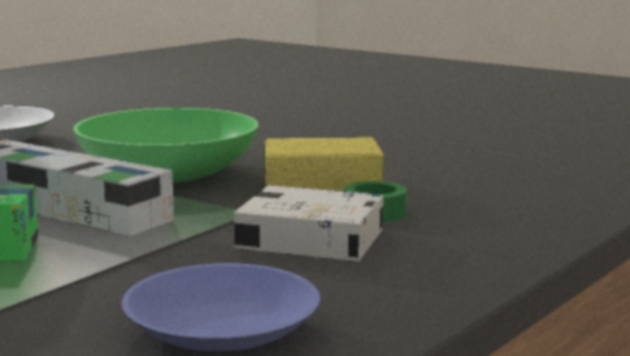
> What's the depth to point (55,134)? Reply in plain English.
In camera coordinates, point (55,134) has a depth of 100.6 cm.
> How far off is the bowl seen at (221,306) from whoever took this picture? Reply in plain English.
The depth of the bowl seen at (221,306) is 55.2 cm.
> Can you tell how far point (437,321) is from the camera? Reply in plain English.
Point (437,321) is at a depth of 54.4 cm.
> For this image, determine the depth of the sponge seen at (322,162). Reply in plain English.
The image puts the sponge seen at (322,162) at a depth of 76.3 cm.
> How far off is point (326,107) from whoever took this picture? Reply in plain English.
The depth of point (326,107) is 116.1 cm.
> Given point (41,111) and point (189,184), return the one closer to the camera. Reply in plain English.
Between point (41,111) and point (189,184), the one more in the foreground is point (189,184).
> Give the 3D distance separating point (41,111) and the sponge seen at (322,162). Reply in plain English.
The estimated distance from the sponge seen at (322,162) to point (41,111) is 37.5 cm.
> How far does point (343,217) lie from the point of view of this shot? Reply in plain English.
The distance from the camera to point (343,217) is 64.3 cm.
